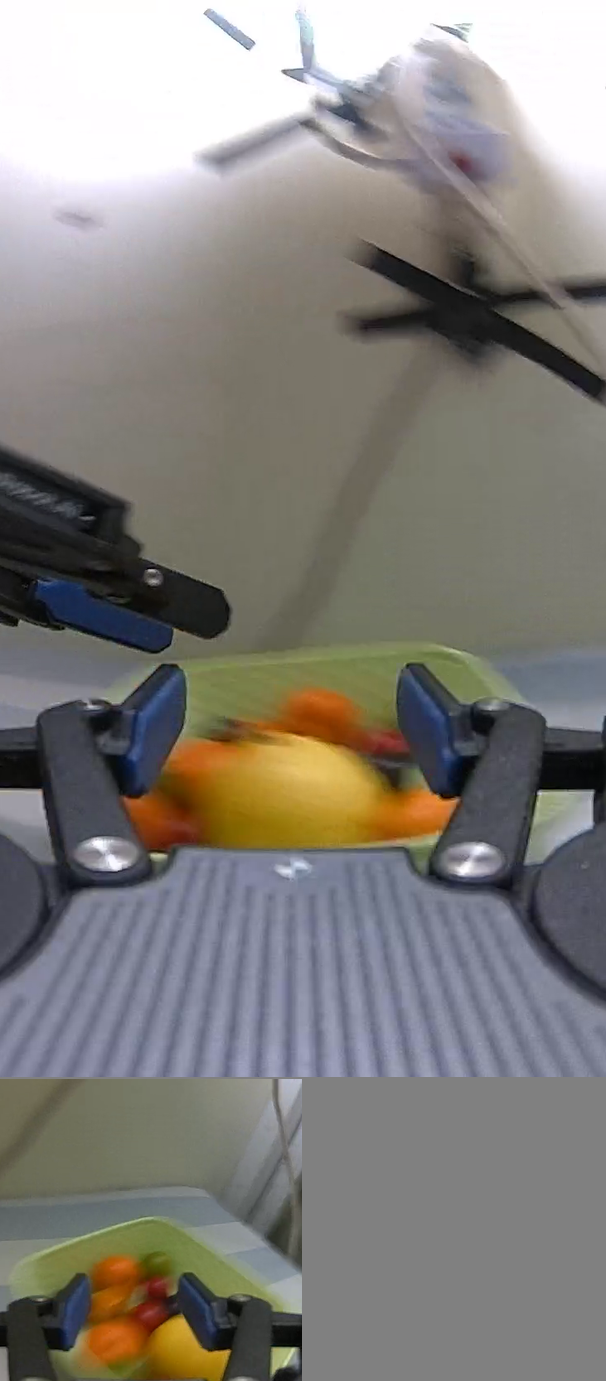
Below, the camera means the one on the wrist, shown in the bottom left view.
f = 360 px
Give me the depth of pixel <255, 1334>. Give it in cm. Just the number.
8.3

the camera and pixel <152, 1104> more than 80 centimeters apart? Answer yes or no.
No

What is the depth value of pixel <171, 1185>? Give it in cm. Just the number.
53.1

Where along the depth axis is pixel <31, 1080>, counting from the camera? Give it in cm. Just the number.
31.1

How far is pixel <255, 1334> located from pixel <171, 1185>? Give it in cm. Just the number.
45.7

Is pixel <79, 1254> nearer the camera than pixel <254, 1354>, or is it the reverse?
pixel <254, 1354>

